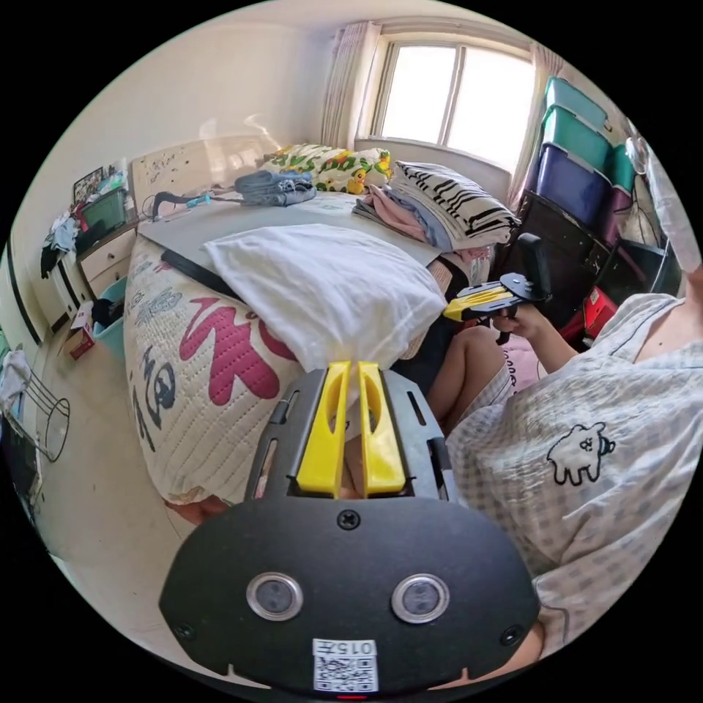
**What is the range offset of the point at (496, 367) behind the point at (209, 489)? A rough figure will do.**
33 centimetres

**What is the range offset of the point at (442, 340) behind the point at (398, 323)? A rough figure will do.**
8 centimetres

**What is the range offset of the point at (250, 286) behind the point at (216, 469)? A rough figure will do.**
6 centimetres

**What depth would a depth sensor at the camera report for the point at (196, 359)? A rough figure will do.**
15 centimetres

